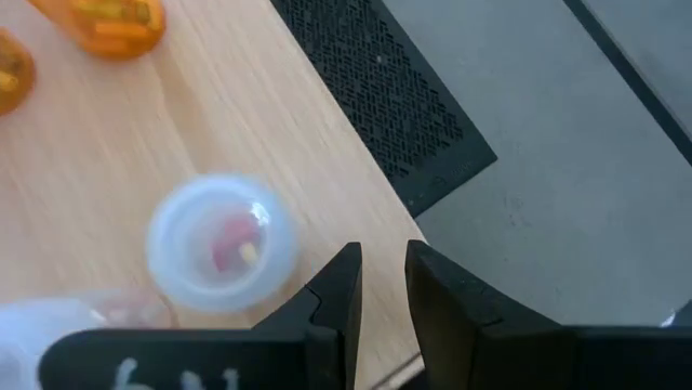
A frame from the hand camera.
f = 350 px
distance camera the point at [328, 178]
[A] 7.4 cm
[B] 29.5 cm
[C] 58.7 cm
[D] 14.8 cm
[D] 14.8 cm
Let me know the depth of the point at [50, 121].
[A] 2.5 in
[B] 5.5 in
[B] 5.5 in
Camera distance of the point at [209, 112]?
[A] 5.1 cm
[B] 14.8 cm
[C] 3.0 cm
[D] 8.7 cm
[B] 14.8 cm
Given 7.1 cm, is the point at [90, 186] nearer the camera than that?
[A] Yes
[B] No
[B] No
